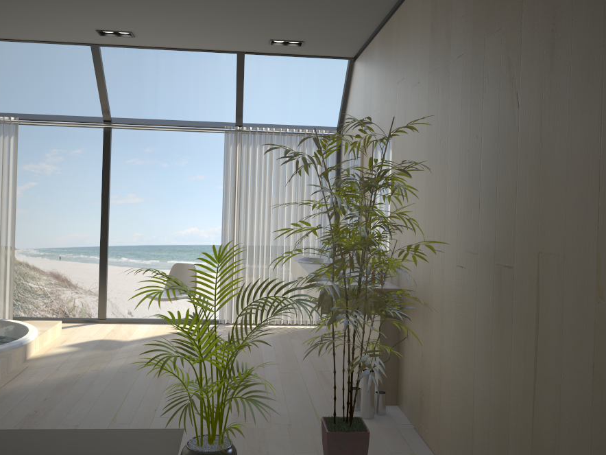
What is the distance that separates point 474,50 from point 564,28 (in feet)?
2.66

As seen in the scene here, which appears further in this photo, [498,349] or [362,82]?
[362,82]

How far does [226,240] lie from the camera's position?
636 centimetres

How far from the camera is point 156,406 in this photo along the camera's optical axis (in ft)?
12.8

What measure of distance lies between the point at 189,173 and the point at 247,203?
10.5m

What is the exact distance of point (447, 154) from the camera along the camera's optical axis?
317cm

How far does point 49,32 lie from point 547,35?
178 inches

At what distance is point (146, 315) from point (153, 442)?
1345cm

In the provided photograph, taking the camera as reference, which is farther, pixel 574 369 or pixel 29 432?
pixel 29 432

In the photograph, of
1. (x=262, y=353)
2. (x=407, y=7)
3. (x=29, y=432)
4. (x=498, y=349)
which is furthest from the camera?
(x=262, y=353)

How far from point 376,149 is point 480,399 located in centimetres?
260

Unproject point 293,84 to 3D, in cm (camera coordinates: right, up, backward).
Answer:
(-27, 392, -1652)

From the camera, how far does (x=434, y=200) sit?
3382mm

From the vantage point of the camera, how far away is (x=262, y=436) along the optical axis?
3457 millimetres

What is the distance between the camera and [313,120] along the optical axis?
16506mm

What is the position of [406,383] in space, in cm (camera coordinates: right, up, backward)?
(65, -97, -385)

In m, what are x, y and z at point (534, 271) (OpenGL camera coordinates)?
(0.84, -0.16, -2.23)

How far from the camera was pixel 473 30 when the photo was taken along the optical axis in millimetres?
2850

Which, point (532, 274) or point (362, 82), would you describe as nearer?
point (532, 274)

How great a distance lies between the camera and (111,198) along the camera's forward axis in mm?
16085

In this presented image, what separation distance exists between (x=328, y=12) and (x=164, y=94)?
12610 mm

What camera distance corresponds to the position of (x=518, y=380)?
2340 mm

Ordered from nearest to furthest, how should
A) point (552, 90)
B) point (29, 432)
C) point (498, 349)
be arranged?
point (552, 90)
point (498, 349)
point (29, 432)
